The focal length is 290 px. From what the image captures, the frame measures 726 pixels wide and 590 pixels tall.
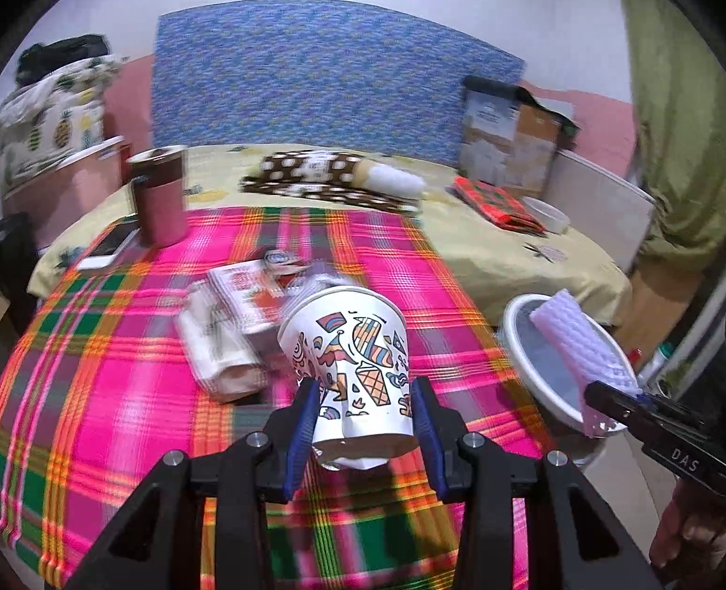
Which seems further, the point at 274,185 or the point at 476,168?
the point at 476,168

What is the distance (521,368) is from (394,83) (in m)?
1.410

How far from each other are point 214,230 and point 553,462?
459 millimetres

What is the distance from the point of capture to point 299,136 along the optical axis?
48.64 inches

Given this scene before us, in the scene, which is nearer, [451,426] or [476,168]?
[451,426]

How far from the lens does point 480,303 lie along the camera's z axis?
0.671 meters

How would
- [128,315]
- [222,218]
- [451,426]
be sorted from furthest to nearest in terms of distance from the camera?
[222,218] > [128,315] > [451,426]

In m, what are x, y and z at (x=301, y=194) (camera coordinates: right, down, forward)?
(-0.165, -0.272, 0.740)

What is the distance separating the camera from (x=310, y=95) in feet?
3.672

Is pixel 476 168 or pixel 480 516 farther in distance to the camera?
pixel 476 168

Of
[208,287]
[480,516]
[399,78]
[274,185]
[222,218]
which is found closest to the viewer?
[480,516]

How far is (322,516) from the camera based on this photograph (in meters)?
0.138

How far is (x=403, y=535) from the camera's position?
0.133 m

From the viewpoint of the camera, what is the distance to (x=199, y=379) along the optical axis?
7.11 inches

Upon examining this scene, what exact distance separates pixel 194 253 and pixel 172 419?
24.2 centimetres

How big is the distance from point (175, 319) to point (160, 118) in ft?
4.682

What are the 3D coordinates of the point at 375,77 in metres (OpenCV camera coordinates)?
(0.059, -1.047, 1.106)

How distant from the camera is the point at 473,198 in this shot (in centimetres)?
92.4

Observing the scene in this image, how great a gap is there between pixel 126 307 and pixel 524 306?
0.508m

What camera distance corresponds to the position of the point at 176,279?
0.291 m

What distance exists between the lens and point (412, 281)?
36.0 cm

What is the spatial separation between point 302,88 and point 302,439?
1454 mm

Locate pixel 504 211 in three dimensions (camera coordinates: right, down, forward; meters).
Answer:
(0.460, -0.277, 0.840)
